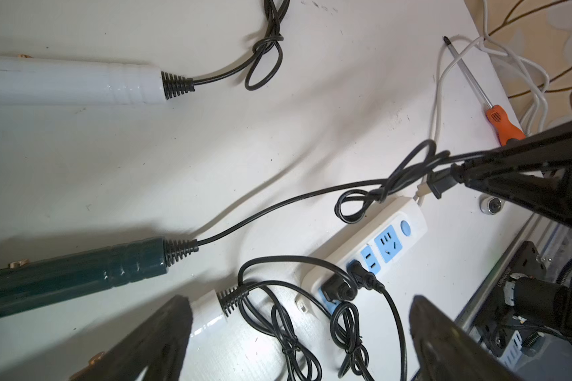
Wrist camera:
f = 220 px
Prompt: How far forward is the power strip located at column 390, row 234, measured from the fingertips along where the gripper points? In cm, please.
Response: 16.1 centimeters along the approach axis.

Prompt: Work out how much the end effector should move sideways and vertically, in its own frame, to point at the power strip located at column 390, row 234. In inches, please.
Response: You'd move 4.6 inches right and 3.8 inches down.

